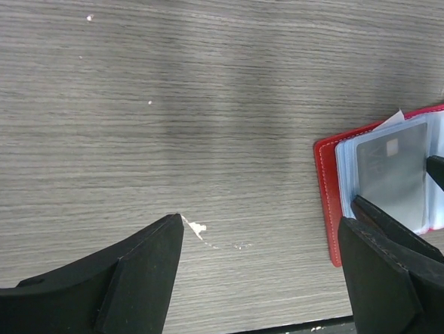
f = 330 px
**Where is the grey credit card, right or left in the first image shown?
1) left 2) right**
2

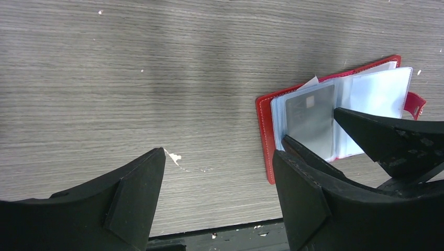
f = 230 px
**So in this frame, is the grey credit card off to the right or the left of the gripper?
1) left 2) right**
2

